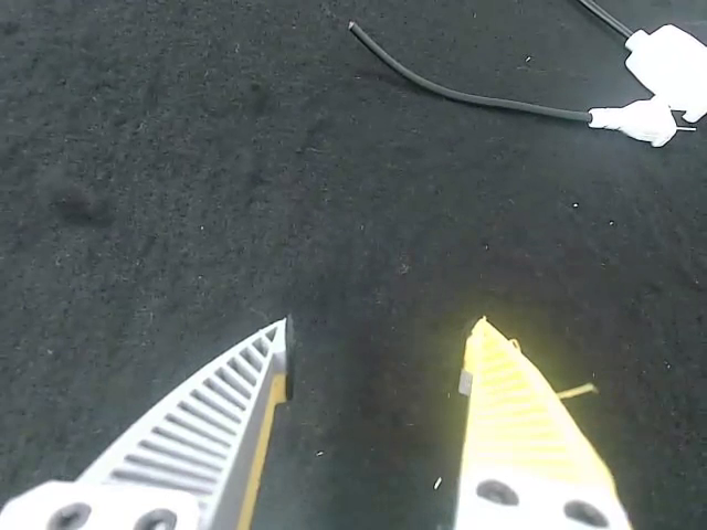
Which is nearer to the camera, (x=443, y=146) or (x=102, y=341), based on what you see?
(x=102, y=341)

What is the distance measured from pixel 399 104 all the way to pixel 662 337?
15.1 cm

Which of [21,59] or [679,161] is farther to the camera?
[679,161]

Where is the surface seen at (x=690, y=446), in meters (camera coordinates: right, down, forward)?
(0.131, 0.071, 0.188)

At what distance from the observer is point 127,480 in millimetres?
76

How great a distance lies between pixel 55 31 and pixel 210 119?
0.271ft

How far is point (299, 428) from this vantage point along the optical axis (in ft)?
0.56

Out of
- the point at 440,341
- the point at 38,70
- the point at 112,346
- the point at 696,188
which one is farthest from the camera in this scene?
the point at 696,188

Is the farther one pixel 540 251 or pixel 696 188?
pixel 696 188

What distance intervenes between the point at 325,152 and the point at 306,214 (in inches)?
1.28

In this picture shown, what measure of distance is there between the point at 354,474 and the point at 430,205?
11.1 cm

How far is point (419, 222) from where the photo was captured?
0.21 meters

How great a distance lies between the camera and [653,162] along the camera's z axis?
247 mm

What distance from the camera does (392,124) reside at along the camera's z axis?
23.1cm

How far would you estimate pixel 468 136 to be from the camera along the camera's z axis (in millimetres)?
236

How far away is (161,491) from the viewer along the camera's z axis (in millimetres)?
71

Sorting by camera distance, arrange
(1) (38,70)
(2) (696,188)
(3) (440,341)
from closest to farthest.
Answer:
(3) (440,341), (1) (38,70), (2) (696,188)

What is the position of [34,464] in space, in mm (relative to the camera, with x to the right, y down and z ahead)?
(-92, 63, 152)

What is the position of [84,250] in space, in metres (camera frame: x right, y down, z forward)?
(-0.093, -0.003, 0.183)

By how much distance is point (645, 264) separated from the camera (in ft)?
0.72

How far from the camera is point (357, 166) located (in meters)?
0.22

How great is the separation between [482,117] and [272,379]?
18.3 cm

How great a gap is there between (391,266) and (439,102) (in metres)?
0.09
